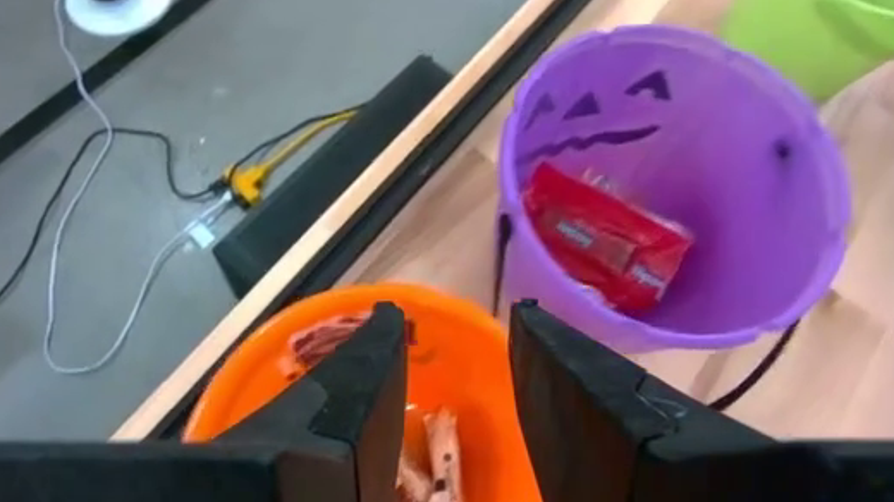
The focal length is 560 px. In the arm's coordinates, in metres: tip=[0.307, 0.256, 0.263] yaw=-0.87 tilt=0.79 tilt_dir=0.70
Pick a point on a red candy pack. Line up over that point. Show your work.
Red candy pack: pixel (607, 236)
Spot straight below the gripper: (430, 436)
Error right in the picture ≈ 0.124 m
Error up in the picture ≈ 0.127 m
Picture right, in the arm's axes = (cos(yaw), sin(yaw)) = (cos(-0.87), sin(-0.87)) = (0.645, -0.764)
Picture up, in the arm's axes = (-sin(yaw), cos(yaw)) = (0.764, 0.645)
Move = error right · picture right + error up · picture up = 0.124 · (0.645, -0.764) + 0.127 · (0.764, 0.645) = (0.177, -0.013) m
Goal = tip + move = (0.307, 0.256) + (0.177, -0.013) = (0.484, 0.243) m
Distance to move = √(0.177² + (-0.013)²) = 0.177 m
Lined up before moving (within 0.02 m)? 0.177 ≥ 0.02, so no
